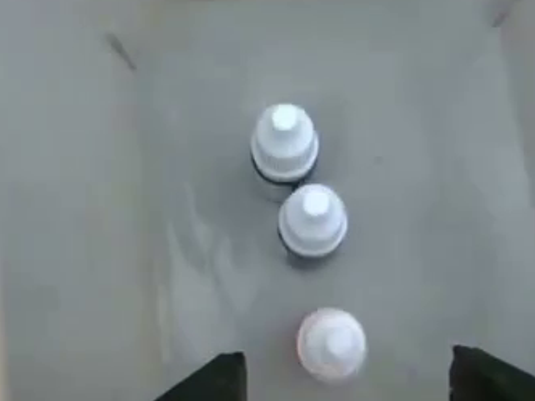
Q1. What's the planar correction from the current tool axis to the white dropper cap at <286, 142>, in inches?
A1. It's 0.5 inches left and 1.6 inches up in the gripper's frame.

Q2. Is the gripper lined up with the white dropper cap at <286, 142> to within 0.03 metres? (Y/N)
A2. N

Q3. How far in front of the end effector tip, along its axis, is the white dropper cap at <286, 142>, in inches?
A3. Close to 1.3 inches.

